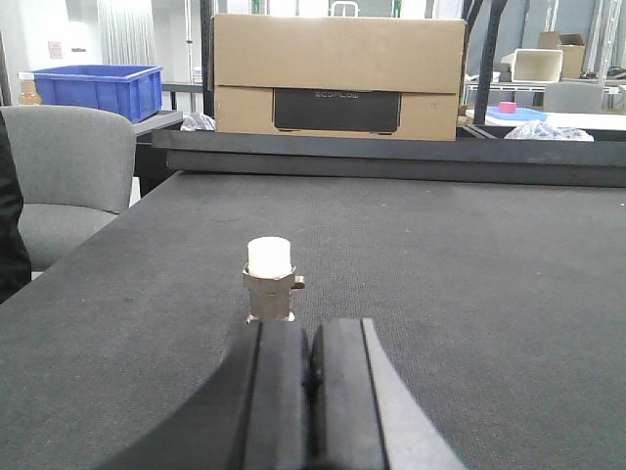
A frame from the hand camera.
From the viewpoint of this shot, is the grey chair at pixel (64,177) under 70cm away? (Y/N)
N
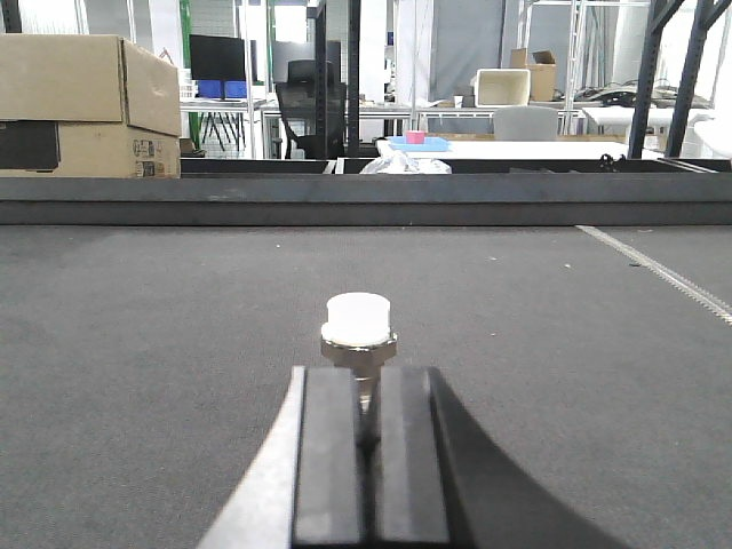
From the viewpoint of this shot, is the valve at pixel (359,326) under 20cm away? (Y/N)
N
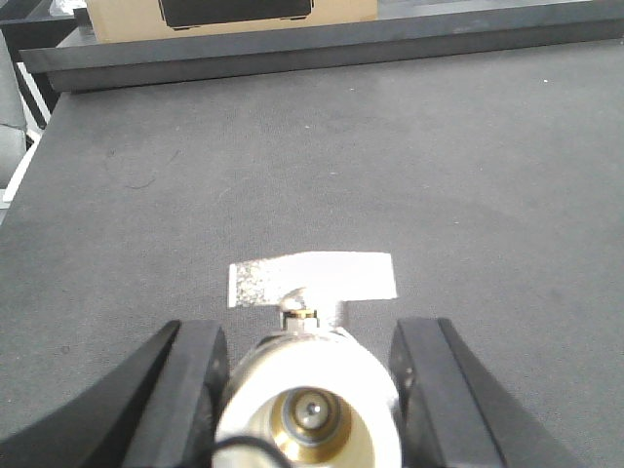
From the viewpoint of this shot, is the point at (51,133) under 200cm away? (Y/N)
Y
